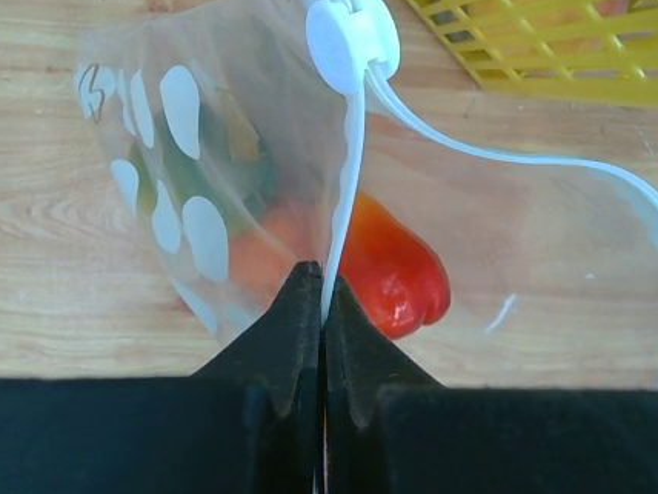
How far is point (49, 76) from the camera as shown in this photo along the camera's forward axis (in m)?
0.336

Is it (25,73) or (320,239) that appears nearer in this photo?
(320,239)

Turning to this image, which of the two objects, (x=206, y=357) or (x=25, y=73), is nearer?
(x=25, y=73)

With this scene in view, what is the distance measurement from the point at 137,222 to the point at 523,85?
9.33 inches

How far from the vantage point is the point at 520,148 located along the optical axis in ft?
1.318

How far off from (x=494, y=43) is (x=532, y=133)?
109mm

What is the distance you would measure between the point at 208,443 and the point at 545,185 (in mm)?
410

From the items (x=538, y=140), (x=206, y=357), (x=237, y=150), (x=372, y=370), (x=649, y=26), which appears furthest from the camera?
(x=538, y=140)

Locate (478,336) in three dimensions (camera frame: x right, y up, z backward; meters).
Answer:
(0.102, -0.061, -0.415)

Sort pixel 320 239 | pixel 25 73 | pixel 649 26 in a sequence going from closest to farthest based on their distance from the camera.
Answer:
pixel 320 239 → pixel 649 26 → pixel 25 73

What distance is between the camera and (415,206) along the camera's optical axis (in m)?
0.392

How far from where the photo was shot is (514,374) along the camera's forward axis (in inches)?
16.74

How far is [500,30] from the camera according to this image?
29.0 centimetres

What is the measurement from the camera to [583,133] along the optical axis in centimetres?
41.0

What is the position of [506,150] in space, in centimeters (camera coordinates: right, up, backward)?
(11.9, 6.5, -39.9)

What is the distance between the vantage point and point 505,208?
40.6cm

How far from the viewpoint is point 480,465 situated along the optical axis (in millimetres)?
32

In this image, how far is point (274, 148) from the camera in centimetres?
15.7

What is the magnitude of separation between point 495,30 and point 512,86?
0.054 meters

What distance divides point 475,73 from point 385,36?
0.285 m

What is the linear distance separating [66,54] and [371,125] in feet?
0.608

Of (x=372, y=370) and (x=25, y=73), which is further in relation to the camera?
(x=25, y=73)

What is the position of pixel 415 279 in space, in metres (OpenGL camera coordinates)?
(0.039, -0.014, -0.273)
